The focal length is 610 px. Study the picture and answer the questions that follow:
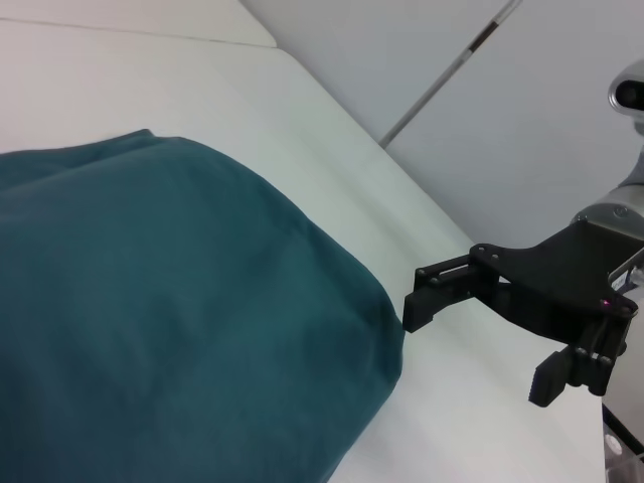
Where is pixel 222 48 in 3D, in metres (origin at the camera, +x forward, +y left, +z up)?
(0.654, 0.098, 0.208)

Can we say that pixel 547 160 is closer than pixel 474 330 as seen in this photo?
No

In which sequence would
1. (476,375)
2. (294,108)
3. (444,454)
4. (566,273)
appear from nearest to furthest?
(566,273) < (444,454) < (476,375) < (294,108)

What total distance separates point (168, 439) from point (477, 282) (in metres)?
0.175

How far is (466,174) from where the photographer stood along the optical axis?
0.773 m

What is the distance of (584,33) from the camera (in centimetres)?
67.5

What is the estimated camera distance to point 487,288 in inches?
12.91

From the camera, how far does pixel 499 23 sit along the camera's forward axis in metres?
0.705

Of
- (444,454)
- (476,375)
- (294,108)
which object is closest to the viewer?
(444,454)

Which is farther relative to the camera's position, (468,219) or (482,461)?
(468,219)

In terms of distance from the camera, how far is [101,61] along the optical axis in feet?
1.529

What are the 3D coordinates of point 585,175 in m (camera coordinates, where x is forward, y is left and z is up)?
(0.721, -0.314, 0.081)

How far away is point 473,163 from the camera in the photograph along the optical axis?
2.512 ft

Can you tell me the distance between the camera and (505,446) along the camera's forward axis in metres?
0.476

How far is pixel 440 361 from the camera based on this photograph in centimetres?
50.0

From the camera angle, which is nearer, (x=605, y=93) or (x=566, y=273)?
(x=566, y=273)

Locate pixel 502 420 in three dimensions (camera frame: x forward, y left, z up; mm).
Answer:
(502, -152, -143)

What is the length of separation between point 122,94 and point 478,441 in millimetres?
366

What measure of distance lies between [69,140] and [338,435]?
238mm

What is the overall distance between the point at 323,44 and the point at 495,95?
0.227 m

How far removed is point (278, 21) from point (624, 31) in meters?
0.411

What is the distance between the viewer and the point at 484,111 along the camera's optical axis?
2.436 ft

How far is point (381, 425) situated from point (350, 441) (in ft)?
0.148
